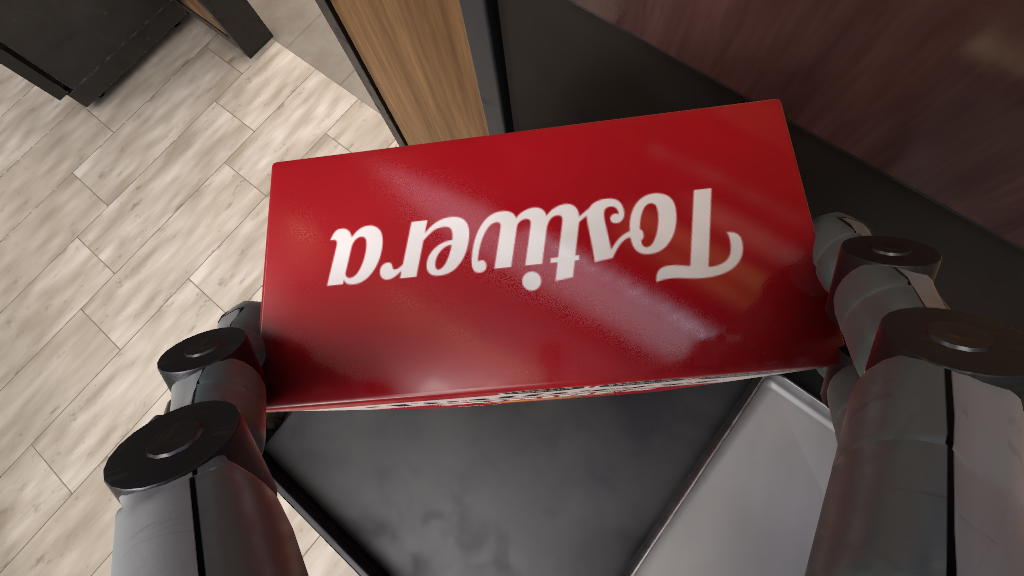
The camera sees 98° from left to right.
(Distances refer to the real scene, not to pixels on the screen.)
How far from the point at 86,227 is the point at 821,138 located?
95.99 inches

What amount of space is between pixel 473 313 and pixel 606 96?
17.0 cm

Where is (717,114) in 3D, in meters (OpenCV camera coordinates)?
(0.054, -0.046, 0.119)

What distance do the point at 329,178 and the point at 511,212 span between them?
0.053 m

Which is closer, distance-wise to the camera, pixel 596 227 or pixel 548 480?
pixel 596 227

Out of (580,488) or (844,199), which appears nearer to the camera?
(844,199)

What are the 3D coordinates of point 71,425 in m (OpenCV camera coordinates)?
(-1.554, 0.485, 1.589)

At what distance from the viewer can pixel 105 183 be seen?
1.837 meters

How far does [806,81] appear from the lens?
15.0 centimetres

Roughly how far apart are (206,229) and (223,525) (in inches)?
80.84

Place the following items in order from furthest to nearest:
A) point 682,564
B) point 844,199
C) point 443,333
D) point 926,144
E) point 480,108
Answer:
point 480,108, point 682,564, point 844,199, point 926,144, point 443,333

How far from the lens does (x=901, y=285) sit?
0.078m

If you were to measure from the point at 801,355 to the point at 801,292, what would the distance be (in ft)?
0.049

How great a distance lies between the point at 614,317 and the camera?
108 millimetres

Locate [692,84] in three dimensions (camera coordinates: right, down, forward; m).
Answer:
(0.076, -0.085, 0.189)

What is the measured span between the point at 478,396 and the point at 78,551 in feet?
6.984

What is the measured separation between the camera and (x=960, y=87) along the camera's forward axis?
123 mm

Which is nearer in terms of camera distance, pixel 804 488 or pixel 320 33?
pixel 804 488

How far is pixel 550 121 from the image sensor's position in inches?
11.36

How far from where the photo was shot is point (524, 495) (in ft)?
0.964

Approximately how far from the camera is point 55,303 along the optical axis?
1.716m

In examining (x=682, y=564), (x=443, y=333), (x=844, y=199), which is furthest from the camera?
(x=682, y=564)

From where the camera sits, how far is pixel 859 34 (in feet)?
0.421
